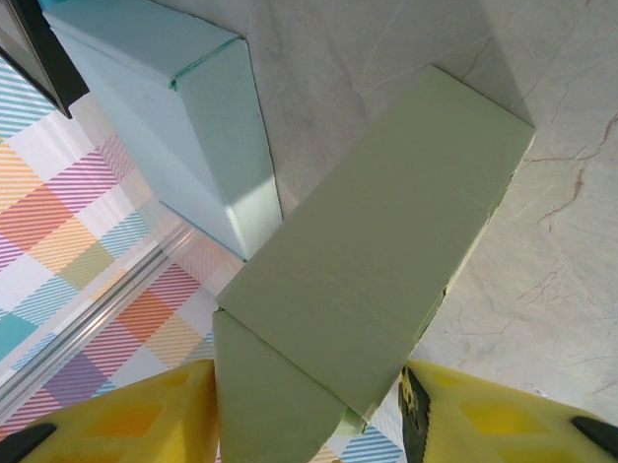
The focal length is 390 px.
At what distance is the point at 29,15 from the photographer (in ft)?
0.726

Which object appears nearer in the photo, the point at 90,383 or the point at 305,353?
the point at 305,353

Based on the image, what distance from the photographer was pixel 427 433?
0.245 feet

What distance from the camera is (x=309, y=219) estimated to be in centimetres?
10.0

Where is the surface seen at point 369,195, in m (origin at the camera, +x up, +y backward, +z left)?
(0.010, -0.104, -0.016)

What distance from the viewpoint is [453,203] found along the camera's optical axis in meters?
0.104

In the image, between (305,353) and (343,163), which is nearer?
(305,353)

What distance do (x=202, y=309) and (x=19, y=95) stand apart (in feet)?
1.694

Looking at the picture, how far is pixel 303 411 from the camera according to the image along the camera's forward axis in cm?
8.2

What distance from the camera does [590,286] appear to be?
5.80 inches

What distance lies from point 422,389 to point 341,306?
0.082 ft

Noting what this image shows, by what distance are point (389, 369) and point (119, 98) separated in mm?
199

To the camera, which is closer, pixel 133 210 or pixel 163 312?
pixel 133 210

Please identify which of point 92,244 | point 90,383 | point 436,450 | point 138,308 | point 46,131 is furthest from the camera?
point 138,308

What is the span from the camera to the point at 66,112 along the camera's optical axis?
0.304m

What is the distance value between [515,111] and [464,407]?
0.301 feet

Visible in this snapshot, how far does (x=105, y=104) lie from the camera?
0.230m

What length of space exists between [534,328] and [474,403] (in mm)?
143

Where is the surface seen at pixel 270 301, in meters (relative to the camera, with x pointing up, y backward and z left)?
(-0.017, -0.091, 0.009)

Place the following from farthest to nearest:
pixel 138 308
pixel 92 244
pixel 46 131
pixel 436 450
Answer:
pixel 138 308, pixel 92 244, pixel 46 131, pixel 436 450

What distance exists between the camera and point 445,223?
0.333ft

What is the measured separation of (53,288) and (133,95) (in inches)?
24.78

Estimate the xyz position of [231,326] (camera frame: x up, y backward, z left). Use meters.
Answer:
(-0.022, -0.089, 0.018)
